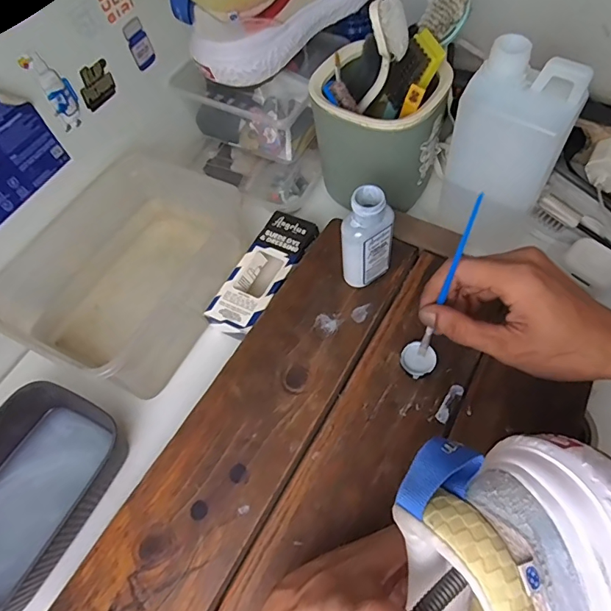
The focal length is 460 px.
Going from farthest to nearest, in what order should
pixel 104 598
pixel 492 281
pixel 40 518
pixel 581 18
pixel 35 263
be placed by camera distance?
pixel 581 18 > pixel 35 263 > pixel 40 518 > pixel 104 598 > pixel 492 281

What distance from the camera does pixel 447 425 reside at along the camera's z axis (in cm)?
36.7

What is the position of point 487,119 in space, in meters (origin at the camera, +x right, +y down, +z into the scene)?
(0.151, -0.155, 0.359)

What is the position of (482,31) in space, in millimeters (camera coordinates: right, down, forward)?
(236, -363, 566)

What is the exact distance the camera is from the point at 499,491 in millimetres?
197

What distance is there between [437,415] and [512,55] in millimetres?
287

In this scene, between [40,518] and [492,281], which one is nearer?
[492,281]

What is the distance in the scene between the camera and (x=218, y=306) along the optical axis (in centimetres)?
45.4

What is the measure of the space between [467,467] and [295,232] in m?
0.33

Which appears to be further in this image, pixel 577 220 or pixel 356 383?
pixel 577 220

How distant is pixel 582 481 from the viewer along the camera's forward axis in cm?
19.4

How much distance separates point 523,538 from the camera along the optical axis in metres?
0.18

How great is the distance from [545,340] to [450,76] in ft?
0.90

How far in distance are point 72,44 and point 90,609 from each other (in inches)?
17.58

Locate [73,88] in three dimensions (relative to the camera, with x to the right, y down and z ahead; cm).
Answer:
(-20.9, -19.7, 42.0)

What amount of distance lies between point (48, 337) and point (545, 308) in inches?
17.13

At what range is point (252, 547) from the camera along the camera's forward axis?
13.64 inches

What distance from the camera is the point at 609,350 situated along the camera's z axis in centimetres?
27.7

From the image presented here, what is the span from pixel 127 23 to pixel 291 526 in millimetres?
473

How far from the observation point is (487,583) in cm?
17.3

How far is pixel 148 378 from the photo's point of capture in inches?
16.87

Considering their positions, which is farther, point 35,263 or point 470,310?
point 35,263

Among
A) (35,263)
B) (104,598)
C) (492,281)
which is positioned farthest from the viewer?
(35,263)
